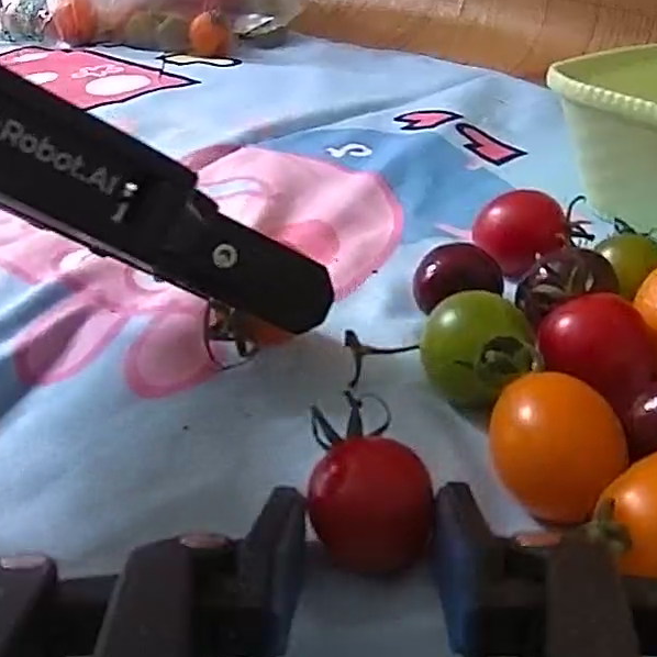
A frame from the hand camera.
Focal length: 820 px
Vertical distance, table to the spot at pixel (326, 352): 0.0 cm
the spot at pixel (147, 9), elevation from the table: 2.7 cm
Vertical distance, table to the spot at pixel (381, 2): 2.1 cm
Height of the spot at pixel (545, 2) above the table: 3.6 cm
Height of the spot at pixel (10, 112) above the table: 9.3 cm
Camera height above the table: 12.8 cm
